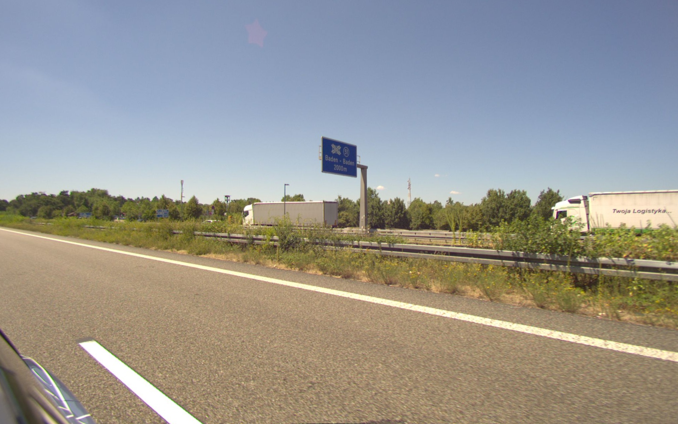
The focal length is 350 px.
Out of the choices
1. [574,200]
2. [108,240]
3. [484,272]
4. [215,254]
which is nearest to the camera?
[484,272]

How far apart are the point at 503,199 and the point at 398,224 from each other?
14115 mm

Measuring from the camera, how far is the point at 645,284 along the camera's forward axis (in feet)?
17.3

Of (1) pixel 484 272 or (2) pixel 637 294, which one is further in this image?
(1) pixel 484 272

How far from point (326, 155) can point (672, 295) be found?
2607cm

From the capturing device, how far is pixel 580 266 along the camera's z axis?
6.16 metres

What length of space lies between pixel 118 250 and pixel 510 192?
39.0 metres

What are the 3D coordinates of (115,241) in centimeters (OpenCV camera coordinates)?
(-1189, 160, 1918)

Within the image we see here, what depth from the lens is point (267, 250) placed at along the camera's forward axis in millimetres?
12125

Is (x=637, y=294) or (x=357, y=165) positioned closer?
(x=637, y=294)

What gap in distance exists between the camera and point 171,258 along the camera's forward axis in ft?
40.0

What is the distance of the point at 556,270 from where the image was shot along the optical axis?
602 centimetres

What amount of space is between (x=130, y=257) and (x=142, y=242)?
4.65 metres

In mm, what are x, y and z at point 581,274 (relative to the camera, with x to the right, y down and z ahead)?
(4272, 1054, 6068)

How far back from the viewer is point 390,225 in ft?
168

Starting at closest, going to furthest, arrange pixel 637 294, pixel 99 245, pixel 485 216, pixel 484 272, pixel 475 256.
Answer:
pixel 637 294, pixel 484 272, pixel 475 256, pixel 99 245, pixel 485 216

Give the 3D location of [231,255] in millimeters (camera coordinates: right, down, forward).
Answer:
(-3728, 1578, 12836)

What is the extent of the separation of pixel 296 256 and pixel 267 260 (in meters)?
1.42

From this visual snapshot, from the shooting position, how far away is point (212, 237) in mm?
14601

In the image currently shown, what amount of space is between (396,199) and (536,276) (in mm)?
44445

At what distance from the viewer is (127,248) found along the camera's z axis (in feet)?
53.1

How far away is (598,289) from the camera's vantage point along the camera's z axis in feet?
19.5

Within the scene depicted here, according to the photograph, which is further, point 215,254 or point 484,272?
point 215,254
